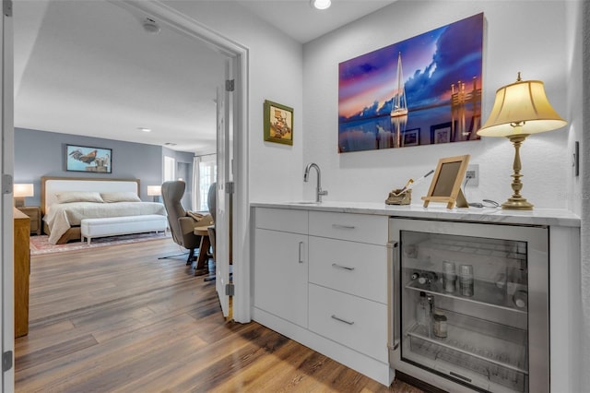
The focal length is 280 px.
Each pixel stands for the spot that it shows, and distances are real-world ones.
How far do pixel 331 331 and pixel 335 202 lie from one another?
0.96 meters

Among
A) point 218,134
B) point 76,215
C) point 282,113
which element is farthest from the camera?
point 76,215

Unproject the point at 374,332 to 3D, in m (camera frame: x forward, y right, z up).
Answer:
(1.46, 0.42, -0.71)

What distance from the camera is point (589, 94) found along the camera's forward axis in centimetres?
72

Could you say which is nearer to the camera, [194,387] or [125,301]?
[194,387]

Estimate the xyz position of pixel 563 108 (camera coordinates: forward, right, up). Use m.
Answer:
(1.42, 1.37, 0.45)

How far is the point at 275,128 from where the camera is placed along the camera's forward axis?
228 cm

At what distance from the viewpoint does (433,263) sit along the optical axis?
1403 mm

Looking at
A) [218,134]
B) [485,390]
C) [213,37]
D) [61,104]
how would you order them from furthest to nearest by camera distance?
[61,104] → [218,134] → [213,37] → [485,390]

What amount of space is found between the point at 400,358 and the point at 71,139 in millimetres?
8134

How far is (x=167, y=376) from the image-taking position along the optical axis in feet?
4.88

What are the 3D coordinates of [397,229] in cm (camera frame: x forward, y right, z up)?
(139, 51, -16)

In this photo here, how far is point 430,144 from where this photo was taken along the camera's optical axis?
6.08 ft

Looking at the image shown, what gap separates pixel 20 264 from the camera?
1.94 m

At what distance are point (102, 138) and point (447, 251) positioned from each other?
26.8 ft

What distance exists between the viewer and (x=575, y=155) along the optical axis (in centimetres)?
105

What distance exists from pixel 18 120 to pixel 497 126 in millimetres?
7476

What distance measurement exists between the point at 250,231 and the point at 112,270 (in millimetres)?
2407

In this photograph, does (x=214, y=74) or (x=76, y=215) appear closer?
(x=214, y=74)

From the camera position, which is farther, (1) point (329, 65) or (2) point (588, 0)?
(1) point (329, 65)

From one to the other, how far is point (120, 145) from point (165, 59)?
5448 millimetres

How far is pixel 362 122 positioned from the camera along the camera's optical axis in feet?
7.16

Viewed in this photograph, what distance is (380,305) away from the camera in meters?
1.44
